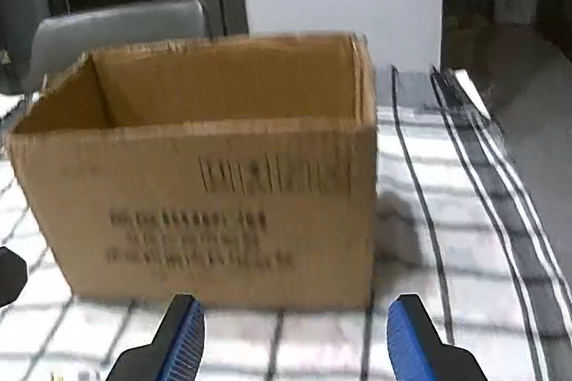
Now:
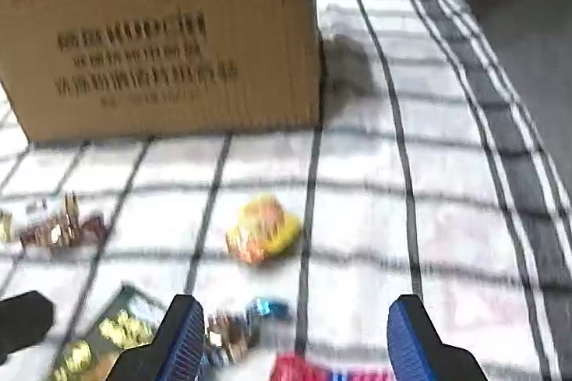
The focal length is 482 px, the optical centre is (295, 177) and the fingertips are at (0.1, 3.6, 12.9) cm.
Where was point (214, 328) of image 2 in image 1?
out of view
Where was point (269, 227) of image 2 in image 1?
out of view
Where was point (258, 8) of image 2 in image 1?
[322, 211]
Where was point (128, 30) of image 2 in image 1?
[185, 218]
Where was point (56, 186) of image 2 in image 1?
[106, 352]
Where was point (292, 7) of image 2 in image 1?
[356, 211]
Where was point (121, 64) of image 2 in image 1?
[176, 245]
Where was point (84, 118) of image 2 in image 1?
[133, 282]
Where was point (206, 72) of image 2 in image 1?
[263, 260]
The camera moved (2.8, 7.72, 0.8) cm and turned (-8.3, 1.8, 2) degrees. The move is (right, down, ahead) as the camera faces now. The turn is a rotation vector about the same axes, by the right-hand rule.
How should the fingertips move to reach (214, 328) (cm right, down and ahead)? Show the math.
Match in image 1: out of view, so can't triangulate
Depth by eye ≈ 21.0 cm
Right of the camera ≈ -3.7 cm
Down from the camera ≈ 6.9 cm
From the fingertips = (right, down, depth) − fingertips = (-3.7, 6.9, 21.0) − (0.1, 3.6, 12.9) = (-3.8, 3.3, 8.1) cm
Between the fingers? no
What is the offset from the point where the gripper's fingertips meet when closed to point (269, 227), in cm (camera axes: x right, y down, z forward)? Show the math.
Match in image 1: out of view, so can't triangulate
Depth by eye ≈ 24.8 cm
Right of the camera = (x − centre x) × depth / focal length = (269 − 295) × 24.8 / 482 = -1.3 cm
Down from the camera = (y − centre y) × depth / focal length = (227 − 177) × 24.8 / 482 = 2.6 cm
From the fingertips = (right, down, depth) − fingertips = (-1.3, 2.6, 24.8) − (0.1, 3.6, 12.9) = (-1.4, -1.0, 11.9) cm
Between the fingers? no
